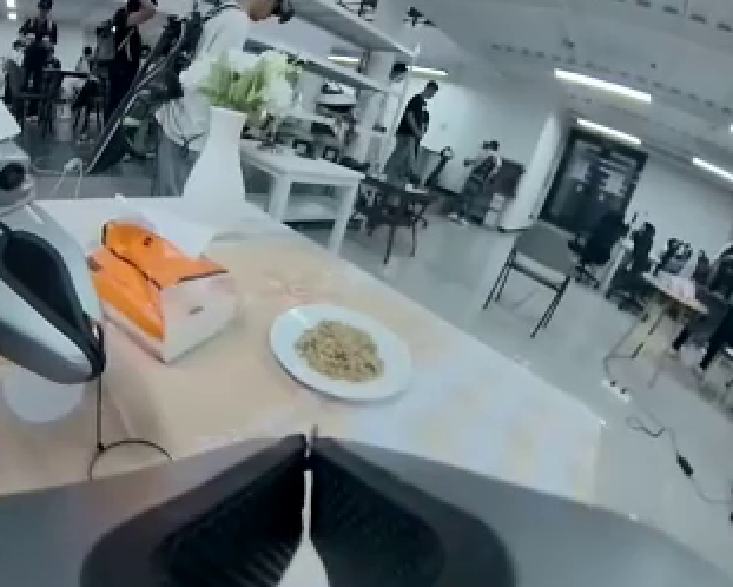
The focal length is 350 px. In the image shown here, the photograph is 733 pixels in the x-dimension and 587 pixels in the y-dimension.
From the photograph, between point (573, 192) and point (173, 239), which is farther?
point (573, 192)

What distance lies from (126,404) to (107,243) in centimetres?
18.3

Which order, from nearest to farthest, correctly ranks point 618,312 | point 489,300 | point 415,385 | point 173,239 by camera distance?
point 173,239, point 415,385, point 489,300, point 618,312

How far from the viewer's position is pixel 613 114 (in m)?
4.762

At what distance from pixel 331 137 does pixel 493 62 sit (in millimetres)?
3383

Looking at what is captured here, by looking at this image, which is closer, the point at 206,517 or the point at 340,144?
the point at 206,517

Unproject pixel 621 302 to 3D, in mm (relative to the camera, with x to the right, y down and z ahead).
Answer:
(3577, 183, 4541)

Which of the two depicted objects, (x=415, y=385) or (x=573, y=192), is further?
(x=573, y=192)

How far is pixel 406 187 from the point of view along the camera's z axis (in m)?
2.981

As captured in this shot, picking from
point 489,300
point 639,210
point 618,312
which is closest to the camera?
point 489,300

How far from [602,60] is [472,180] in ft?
8.043

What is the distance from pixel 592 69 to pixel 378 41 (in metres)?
3.262

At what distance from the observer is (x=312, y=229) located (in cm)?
326.5

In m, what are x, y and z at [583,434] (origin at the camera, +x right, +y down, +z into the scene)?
(0.255, 0.166, 0.379)

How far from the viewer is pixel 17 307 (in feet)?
0.393

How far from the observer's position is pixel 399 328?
467 mm

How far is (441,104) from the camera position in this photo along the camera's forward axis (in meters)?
5.083

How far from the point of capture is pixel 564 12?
2.657 metres

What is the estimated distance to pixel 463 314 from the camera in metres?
2.664

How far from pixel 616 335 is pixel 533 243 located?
1.727 metres

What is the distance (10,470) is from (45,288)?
0.407 feet

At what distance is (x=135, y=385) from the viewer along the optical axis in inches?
9.63

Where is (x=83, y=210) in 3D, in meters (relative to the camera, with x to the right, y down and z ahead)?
(-0.449, -0.127, 0.448)
